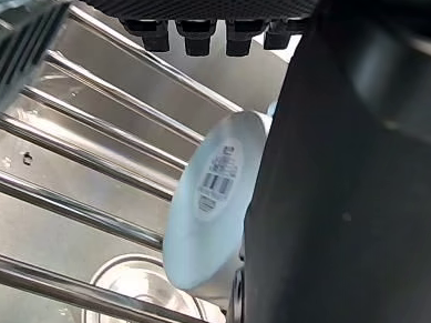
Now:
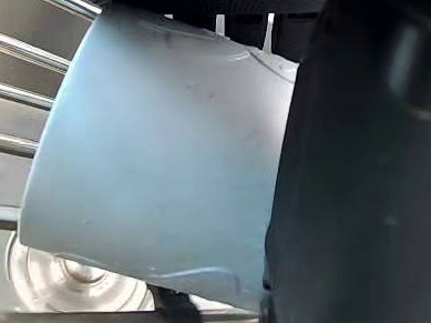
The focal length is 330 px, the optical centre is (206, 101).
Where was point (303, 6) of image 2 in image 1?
on the gripper
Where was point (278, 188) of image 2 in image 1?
on the gripper
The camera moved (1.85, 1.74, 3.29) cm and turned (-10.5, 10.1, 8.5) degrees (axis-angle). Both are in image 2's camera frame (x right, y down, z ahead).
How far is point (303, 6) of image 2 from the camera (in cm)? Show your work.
In image 1: it moves with the camera, so can't triangulate
Depth ≈ 7.3 cm
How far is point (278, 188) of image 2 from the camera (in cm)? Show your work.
In image 1: it moves with the camera, so can't triangulate
Depth ≈ 6.9 cm
